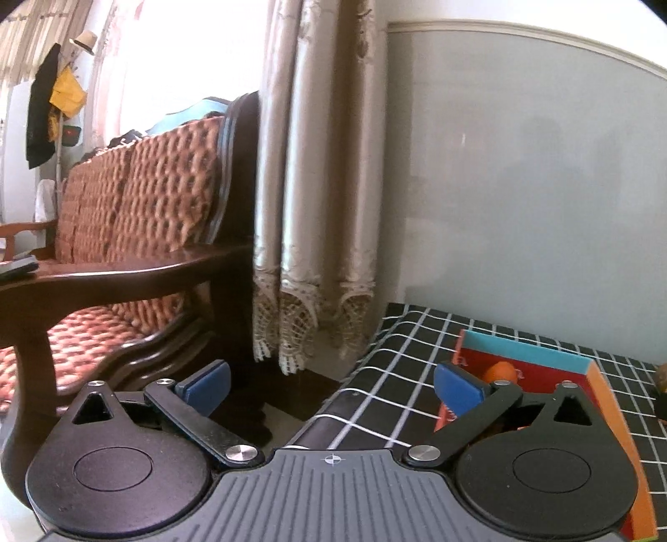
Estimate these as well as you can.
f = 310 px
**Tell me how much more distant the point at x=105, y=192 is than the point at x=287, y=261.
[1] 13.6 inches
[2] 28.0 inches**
[1] 13.6 inches

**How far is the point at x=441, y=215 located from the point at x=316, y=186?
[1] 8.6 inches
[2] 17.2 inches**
[1] 8.6 inches

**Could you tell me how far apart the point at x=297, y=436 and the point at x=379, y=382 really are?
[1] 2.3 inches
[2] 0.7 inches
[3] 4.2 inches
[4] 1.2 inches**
[3] 4.2 inches

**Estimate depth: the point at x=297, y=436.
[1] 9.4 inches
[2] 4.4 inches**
[1] 9.4 inches

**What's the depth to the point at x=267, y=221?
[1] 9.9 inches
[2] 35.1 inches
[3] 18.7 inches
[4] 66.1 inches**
[3] 18.7 inches

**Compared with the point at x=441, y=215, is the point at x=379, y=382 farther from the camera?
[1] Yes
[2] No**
[2] No

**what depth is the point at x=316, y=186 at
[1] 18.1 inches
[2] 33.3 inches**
[1] 18.1 inches

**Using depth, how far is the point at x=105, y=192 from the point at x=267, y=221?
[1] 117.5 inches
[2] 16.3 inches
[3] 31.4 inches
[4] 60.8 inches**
[3] 31.4 inches

